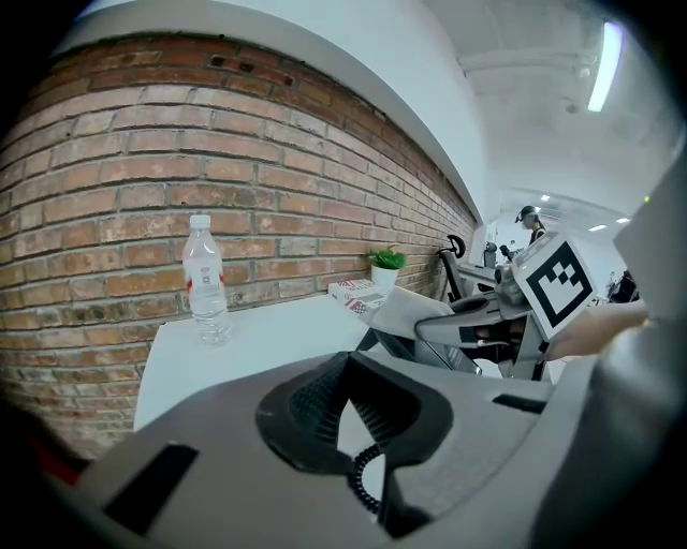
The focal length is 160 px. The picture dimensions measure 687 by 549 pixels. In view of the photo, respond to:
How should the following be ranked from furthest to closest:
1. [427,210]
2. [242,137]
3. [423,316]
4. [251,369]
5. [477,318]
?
[427,210], [242,137], [251,369], [423,316], [477,318]

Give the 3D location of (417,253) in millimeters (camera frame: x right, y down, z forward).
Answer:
(430, -122, 921)

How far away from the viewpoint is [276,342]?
0.289 meters

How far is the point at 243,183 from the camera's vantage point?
0.995ft

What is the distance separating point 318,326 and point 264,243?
0.790 feet

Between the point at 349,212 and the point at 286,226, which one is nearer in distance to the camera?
the point at 286,226

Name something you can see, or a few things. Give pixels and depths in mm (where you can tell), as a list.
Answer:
- clear water bottle (205, 284)
- coiled cord (360, 475)
- telephone (440, 353): 212 mm
- cloth (413, 306): 201 mm

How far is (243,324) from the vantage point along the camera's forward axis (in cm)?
32.2

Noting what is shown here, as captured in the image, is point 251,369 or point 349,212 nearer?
point 251,369

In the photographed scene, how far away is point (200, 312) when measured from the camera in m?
0.208

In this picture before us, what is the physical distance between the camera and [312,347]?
292 millimetres

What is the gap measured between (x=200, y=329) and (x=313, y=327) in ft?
0.750

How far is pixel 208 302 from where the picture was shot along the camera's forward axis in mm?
214

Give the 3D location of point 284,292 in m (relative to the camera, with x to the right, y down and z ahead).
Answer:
(-0.172, 0.053, 0.445)

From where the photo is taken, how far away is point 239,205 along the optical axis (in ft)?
1.028

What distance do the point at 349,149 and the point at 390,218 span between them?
32.8 cm

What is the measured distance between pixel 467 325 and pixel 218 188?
48.0 centimetres

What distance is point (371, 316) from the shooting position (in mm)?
231
